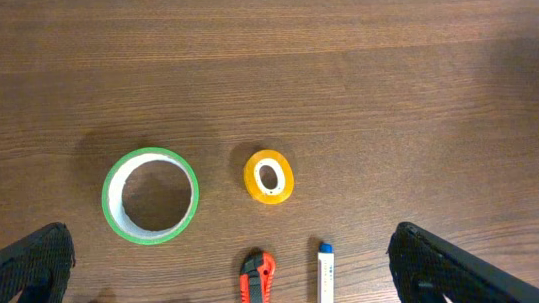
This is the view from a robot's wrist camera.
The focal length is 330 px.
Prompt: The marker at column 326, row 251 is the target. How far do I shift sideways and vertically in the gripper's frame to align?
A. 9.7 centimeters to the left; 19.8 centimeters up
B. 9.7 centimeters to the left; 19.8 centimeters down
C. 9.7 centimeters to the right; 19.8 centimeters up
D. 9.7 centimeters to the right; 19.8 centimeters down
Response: D

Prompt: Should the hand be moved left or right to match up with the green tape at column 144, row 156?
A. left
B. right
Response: A

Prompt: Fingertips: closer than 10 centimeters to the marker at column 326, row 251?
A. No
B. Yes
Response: A

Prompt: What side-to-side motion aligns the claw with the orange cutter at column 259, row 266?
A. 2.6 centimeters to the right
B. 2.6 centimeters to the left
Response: A

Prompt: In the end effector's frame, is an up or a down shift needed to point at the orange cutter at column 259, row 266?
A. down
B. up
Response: A

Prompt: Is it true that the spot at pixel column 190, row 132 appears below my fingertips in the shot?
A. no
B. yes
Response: A

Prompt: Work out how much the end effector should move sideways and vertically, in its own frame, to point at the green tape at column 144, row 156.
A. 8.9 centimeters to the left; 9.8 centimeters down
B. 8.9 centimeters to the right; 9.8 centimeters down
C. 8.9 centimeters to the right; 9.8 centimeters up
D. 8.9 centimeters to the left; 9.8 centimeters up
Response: A

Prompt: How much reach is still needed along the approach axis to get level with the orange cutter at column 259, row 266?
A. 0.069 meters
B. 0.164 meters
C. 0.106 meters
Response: B

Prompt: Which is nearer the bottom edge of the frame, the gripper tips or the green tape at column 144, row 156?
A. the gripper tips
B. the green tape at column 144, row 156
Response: A

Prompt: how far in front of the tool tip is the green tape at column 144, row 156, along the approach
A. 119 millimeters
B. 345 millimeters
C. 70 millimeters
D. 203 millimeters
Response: D

